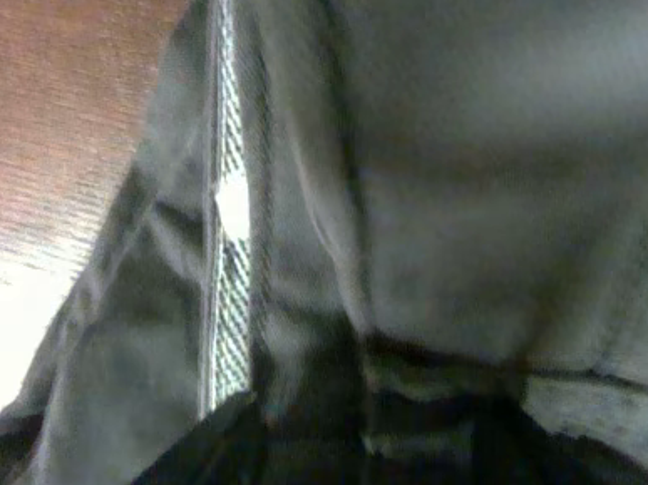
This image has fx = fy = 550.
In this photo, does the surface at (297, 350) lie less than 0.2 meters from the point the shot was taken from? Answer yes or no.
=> yes
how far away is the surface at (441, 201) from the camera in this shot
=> 0.104 meters
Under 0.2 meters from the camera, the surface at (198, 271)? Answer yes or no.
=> yes
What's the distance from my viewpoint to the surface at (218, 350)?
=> 0.109 meters
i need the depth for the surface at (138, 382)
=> 0.115 meters
